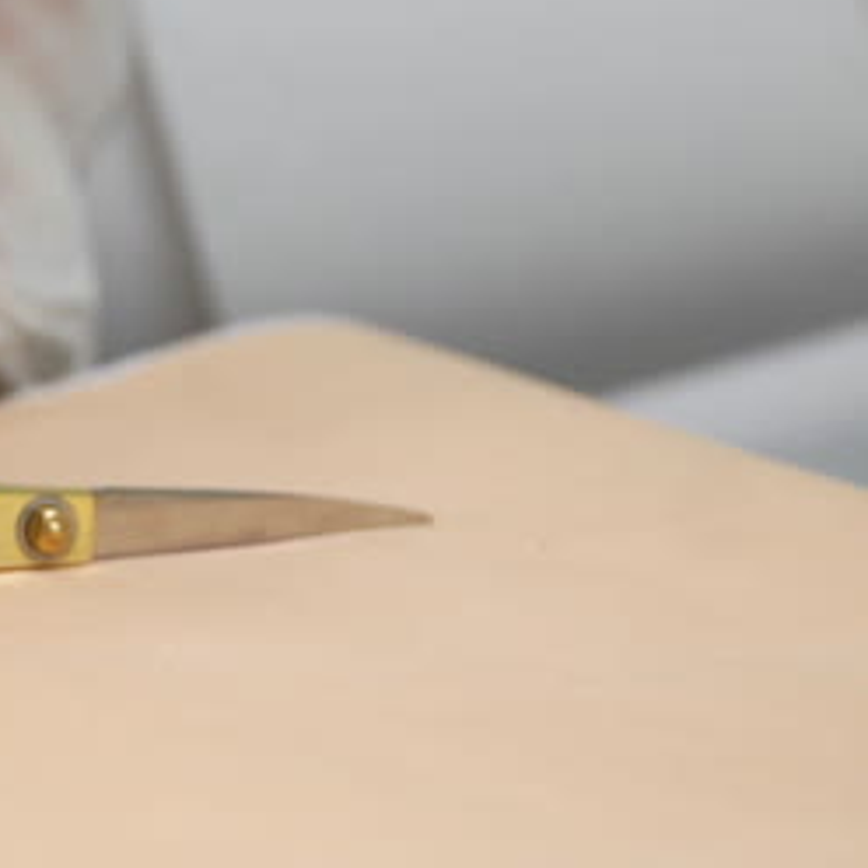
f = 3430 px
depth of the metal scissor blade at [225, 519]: 80.4 centimetres
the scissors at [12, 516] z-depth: 77.9 centimetres
